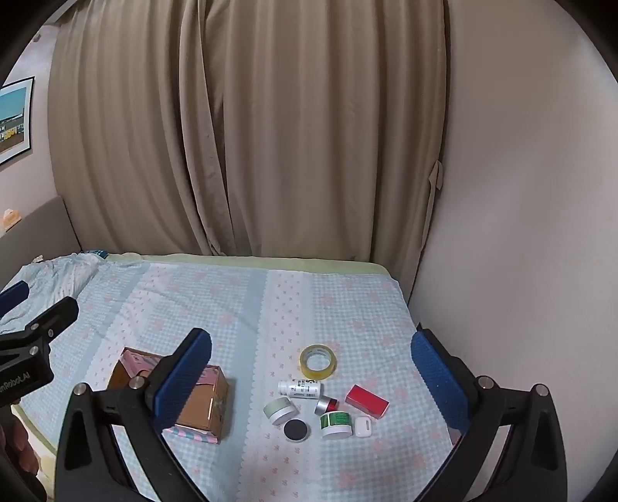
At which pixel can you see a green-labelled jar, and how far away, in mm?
(336,424), 418 mm

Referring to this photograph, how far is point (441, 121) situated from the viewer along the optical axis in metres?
0.659

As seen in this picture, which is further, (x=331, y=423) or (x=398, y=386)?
(x=398, y=386)

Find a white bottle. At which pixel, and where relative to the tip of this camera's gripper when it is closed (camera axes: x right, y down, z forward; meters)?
(299, 388), offset (-0.026, 0.262, 0.385)

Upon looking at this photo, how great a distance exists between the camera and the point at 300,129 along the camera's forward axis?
0.743m

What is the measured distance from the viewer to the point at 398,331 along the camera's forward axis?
70.3 cm

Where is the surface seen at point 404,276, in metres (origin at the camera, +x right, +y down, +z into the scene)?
(0.425, 0.057, 1.007)

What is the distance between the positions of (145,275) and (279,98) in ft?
2.996

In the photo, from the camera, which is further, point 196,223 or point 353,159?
point 196,223

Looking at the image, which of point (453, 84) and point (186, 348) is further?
point (453, 84)

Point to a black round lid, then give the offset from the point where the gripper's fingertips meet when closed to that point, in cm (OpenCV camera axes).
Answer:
(296, 430), offset (-3.0, 32.4, 29.2)

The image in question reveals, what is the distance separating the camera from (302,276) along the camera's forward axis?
2.986 feet

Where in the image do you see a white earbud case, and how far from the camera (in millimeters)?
(363,426), 448 millimeters

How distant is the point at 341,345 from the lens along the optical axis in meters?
0.661

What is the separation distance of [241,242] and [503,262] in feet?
3.439

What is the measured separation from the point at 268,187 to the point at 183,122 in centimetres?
43.6

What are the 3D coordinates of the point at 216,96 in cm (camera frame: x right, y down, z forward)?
(-36.3, -65.2, 69.7)

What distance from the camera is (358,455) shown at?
0.390 m

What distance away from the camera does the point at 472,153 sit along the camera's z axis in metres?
0.566

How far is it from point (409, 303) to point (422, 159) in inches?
25.96

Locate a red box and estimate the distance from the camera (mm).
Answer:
[367,400], 481 mm

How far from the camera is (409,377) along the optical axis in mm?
560

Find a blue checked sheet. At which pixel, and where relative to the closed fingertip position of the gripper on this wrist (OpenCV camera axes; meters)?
[239, 309], offset (-0.237, 0.115, 0.635)
